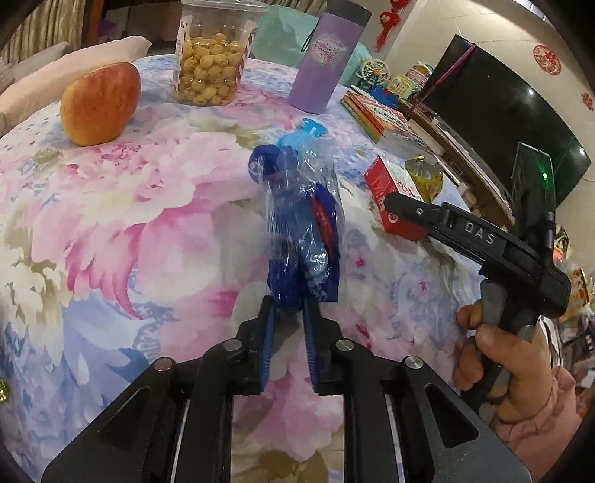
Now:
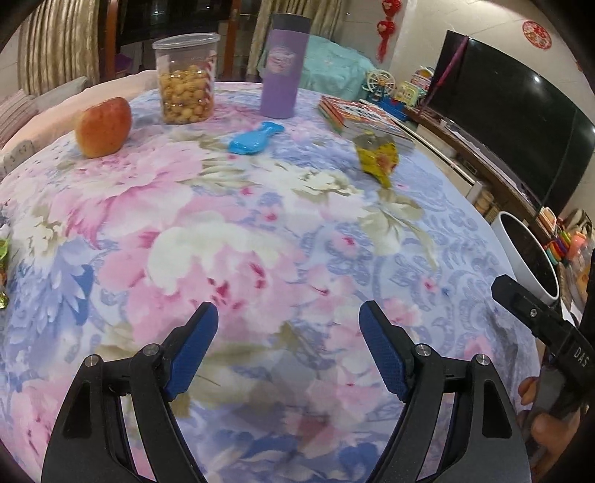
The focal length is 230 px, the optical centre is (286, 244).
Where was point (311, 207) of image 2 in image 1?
[391, 250]
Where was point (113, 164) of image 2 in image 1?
[120, 161]
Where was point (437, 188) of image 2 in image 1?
hidden
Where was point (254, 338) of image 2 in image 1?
hidden
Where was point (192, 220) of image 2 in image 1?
hidden
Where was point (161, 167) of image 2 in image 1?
[200, 174]
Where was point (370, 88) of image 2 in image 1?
[364, 75]
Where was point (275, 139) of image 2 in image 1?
[322, 145]
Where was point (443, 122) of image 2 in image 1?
[435, 120]
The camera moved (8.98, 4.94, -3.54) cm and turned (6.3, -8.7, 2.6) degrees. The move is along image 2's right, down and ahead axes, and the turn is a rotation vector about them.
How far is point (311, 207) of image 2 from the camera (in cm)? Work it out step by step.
In image 1: (391, 250)
Lens distortion: too large to triangulate
Depth ≈ 19.7 cm
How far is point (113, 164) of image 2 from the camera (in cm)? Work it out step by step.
In image 1: (120, 161)
Lens distortion: too large to triangulate
Depth ≈ 20.3 cm
